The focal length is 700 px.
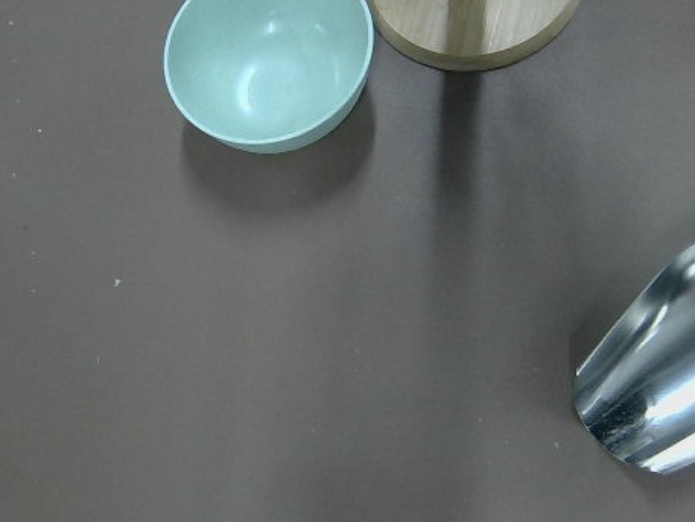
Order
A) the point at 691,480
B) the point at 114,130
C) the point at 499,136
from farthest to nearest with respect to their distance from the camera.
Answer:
the point at 114,130 > the point at 499,136 > the point at 691,480

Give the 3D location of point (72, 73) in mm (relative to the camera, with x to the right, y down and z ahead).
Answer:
(-207, -141, 523)

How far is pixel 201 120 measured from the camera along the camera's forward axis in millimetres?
443

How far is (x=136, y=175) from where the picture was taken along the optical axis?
492 mm

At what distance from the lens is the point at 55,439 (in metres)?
0.449

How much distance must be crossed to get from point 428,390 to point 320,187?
0.150 m

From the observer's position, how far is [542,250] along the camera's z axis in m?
0.437

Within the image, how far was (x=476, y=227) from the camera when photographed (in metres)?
0.446

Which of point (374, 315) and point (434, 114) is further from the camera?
point (434, 114)

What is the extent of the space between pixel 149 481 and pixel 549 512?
23.8 centimetres

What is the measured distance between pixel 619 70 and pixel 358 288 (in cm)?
22.0

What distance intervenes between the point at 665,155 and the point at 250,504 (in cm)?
33.1

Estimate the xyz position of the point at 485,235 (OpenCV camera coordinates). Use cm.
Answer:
(8.7, -1.6, 44.4)

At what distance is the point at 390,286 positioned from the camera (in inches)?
17.49

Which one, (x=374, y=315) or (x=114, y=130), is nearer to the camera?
(x=374, y=315)

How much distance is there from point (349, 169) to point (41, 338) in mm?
237

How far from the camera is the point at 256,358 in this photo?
44.5 centimetres

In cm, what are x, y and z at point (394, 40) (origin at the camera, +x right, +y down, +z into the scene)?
(3.2, -15.1, 48.2)

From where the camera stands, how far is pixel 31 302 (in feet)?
1.567

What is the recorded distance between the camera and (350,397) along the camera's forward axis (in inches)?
16.91

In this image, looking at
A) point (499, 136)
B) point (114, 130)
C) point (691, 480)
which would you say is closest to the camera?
point (691, 480)

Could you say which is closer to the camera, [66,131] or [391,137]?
[391,137]

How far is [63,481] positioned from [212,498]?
10.0cm
